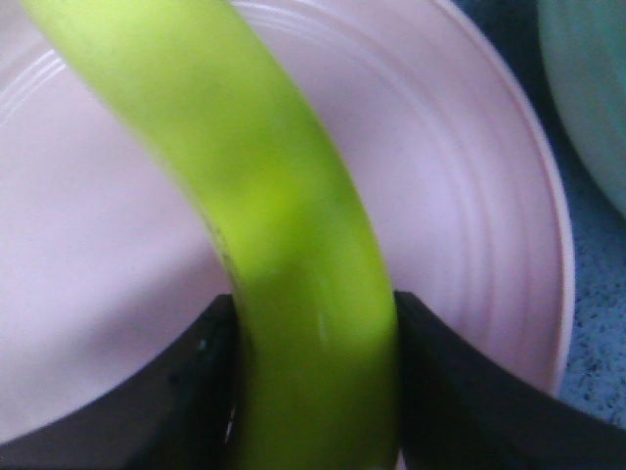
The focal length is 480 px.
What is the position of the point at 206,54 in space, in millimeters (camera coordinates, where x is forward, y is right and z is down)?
(83, -18, -28)

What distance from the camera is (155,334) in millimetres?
143

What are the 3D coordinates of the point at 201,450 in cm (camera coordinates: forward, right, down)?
(7.5, -1.7, 3.6)

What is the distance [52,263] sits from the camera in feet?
0.474

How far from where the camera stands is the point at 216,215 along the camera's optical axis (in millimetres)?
86

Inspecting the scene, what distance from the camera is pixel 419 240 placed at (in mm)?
150

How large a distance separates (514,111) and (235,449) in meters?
0.119

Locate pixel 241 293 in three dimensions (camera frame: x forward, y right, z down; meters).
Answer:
(0.090, -0.013, 0.014)

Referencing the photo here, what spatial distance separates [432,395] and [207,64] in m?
0.069

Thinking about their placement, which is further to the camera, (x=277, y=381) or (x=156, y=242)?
(x=156, y=242)

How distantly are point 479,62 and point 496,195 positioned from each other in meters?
0.040

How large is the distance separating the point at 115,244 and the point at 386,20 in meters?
0.107

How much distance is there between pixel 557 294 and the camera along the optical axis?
0.140 metres

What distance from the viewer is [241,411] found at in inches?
3.81

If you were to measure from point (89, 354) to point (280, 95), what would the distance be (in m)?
0.102

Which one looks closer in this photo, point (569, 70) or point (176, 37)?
point (176, 37)

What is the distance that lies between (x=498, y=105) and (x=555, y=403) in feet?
0.329

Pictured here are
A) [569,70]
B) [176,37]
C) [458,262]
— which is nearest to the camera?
[176,37]

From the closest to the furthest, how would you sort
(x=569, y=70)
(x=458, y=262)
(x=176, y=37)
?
1. (x=176, y=37)
2. (x=569, y=70)
3. (x=458, y=262)

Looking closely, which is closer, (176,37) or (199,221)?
(176,37)

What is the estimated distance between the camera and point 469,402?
2.68 inches

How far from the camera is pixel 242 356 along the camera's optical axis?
4.04 inches

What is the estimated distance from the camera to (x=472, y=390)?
0.072 m
